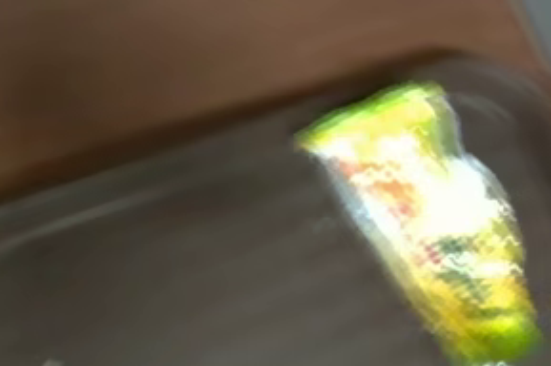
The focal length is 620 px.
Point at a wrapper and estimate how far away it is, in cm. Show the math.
Position in the image: (422, 195)
Endpoints: (361, 103), (530, 350)
Span in the image = √((530 − 361)² + (350 − 103)²) = 299 px
Actual span ≈ 13.4 cm
Depth = focal length × actual span / span in the image = 620 × 13.4 / 299 = 27.8 cm
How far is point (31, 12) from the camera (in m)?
0.285
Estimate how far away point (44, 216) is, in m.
0.259
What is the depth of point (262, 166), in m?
0.279
